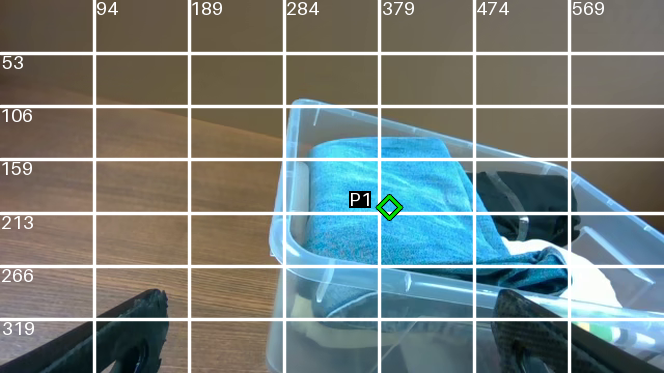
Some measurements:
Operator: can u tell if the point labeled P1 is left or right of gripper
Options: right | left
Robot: right
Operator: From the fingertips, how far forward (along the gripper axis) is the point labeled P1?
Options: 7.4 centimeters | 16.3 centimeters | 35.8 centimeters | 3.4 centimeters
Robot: 16.3 centimeters
